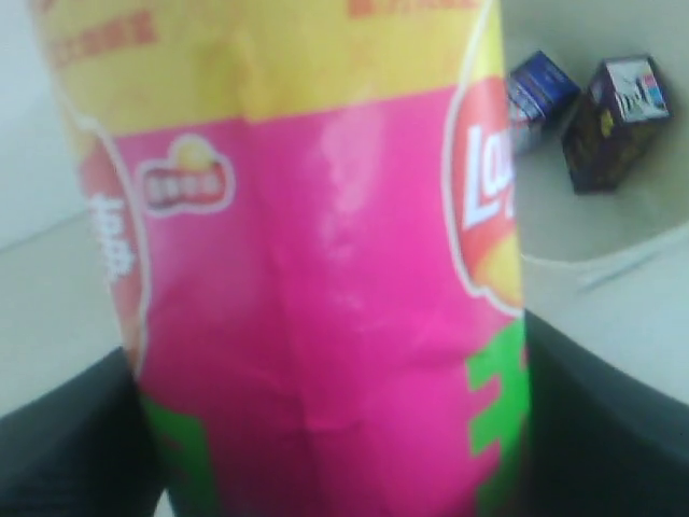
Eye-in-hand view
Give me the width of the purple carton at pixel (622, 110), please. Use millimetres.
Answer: Close to 54 mm.
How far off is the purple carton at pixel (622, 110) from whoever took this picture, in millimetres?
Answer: 337 mm, roughly.
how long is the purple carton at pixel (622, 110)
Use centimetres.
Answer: Around 9.1 cm long.
